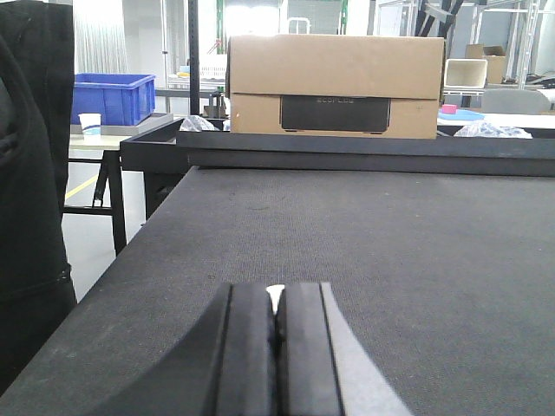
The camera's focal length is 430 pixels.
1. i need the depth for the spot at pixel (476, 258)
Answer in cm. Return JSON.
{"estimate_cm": 52.5}
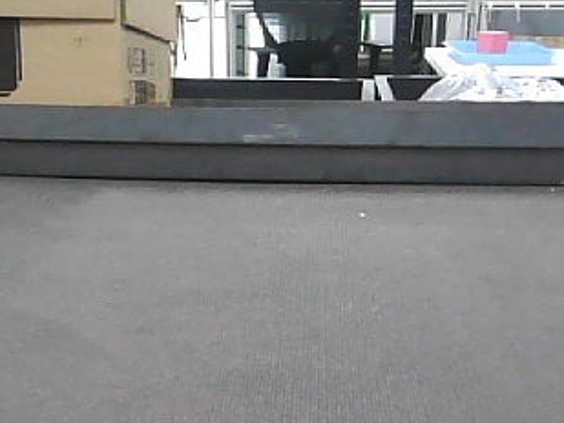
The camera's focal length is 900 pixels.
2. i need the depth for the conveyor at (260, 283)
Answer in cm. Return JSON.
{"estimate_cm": 63.6}
